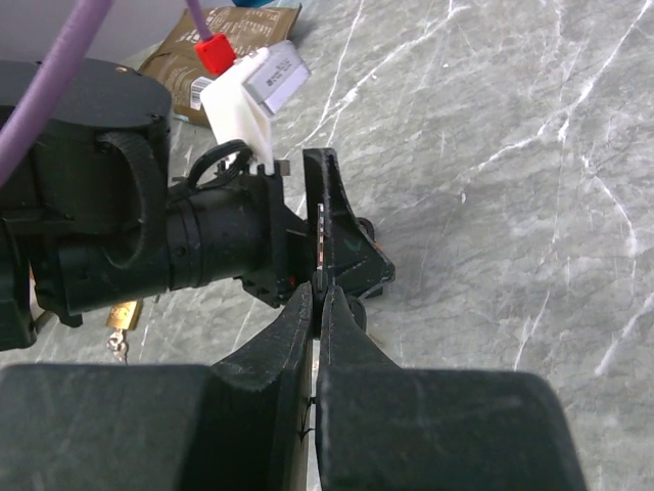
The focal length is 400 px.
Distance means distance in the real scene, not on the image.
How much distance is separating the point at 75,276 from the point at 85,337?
1.146 ft

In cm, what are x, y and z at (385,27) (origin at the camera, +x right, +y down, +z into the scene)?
(5.9, -24.9, 45.9)

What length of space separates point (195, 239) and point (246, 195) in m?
0.042

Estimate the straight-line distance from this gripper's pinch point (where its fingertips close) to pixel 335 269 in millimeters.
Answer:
109

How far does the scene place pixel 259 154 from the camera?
228mm

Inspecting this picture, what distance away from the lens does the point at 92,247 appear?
187 mm

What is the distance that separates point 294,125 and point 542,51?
256 mm

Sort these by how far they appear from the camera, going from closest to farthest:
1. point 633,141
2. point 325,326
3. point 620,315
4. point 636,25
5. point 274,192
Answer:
point 325,326 < point 274,192 < point 620,315 < point 633,141 < point 636,25

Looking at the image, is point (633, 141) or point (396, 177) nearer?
point (633, 141)

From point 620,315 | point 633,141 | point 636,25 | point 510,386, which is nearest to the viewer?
point 510,386

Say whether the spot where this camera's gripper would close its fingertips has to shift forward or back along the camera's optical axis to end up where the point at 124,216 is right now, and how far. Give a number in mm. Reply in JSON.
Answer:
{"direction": "forward", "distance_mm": 27}

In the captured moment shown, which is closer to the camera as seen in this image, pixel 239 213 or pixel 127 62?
pixel 239 213

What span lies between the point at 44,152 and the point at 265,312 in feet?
0.812

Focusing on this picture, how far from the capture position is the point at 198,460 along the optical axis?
33 mm

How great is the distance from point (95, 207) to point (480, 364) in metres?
0.249

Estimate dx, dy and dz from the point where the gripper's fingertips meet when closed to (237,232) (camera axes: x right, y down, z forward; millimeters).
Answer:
(-50, -25, 80)

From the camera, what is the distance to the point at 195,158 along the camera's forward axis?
51.7 centimetres

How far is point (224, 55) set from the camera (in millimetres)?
240

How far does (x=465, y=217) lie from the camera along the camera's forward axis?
0.324 m

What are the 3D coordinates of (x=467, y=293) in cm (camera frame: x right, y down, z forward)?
(9.9, 3.7, 29.9)

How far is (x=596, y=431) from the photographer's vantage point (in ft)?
0.769

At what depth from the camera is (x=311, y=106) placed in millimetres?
459

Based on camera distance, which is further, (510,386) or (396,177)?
(396,177)

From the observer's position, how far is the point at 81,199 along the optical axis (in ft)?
0.535

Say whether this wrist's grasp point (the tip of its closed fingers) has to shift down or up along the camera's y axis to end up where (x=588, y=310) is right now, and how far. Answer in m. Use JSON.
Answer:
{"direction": "down", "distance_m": 0.025}

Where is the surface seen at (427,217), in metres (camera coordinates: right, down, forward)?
(0.078, -0.022, 0.339)

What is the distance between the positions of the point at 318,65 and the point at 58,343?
1.525ft
